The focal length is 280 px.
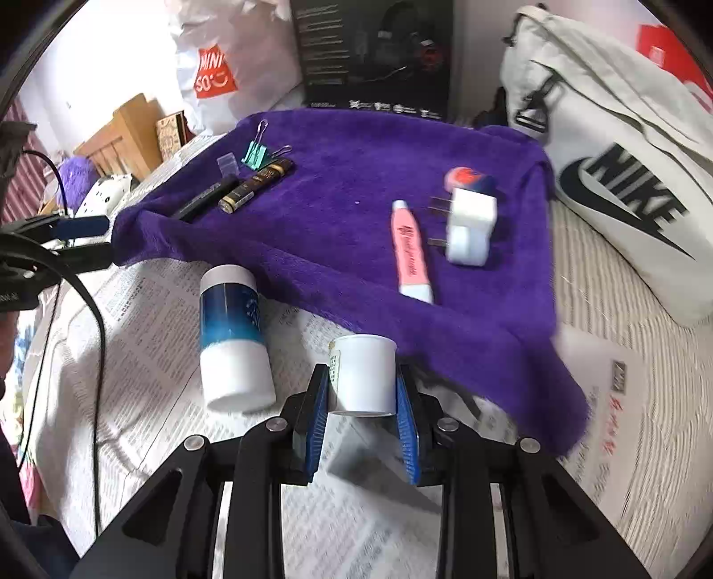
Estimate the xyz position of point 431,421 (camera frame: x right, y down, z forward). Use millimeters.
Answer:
(22, 39, 81)

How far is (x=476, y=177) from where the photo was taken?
18.1 cm

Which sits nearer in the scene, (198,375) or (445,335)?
(445,335)

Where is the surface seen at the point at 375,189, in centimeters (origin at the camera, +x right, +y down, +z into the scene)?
(1.0, -9.2, 20.9)

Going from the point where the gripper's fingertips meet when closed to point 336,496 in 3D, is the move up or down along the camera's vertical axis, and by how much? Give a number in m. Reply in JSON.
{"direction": "down", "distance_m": 0.054}

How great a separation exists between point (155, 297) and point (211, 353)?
12.1 cm

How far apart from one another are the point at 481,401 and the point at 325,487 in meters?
0.09

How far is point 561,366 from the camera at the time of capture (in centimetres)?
8.9

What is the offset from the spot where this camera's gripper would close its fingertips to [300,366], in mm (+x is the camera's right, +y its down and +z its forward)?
(-34, -2, 12)

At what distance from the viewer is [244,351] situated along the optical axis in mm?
112

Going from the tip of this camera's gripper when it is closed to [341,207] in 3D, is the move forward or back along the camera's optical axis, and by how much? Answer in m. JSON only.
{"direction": "forward", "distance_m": 0.070}

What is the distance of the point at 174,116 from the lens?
0.49 meters

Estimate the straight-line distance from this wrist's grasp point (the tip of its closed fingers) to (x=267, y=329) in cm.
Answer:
6.6

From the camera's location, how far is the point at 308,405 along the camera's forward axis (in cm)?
8.8

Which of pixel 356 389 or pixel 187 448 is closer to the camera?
pixel 187 448

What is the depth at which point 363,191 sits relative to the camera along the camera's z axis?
0.683 feet

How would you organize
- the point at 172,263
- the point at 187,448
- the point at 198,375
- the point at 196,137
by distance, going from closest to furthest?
the point at 187,448, the point at 198,375, the point at 172,263, the point at 196,137

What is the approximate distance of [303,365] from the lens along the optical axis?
0.14m

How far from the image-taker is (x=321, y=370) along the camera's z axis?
0.11 meters

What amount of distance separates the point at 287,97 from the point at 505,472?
46.4cm

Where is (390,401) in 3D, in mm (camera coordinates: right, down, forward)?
(11, 39, 103)

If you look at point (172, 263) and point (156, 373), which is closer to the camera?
point (156, 373)

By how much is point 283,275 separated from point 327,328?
0.04 meters

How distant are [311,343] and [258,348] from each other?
0.04 meters

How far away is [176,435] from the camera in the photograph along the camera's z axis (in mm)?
118

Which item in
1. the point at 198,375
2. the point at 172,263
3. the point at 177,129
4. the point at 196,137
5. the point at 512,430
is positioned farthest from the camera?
the point at 177,129

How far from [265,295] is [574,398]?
174 mm
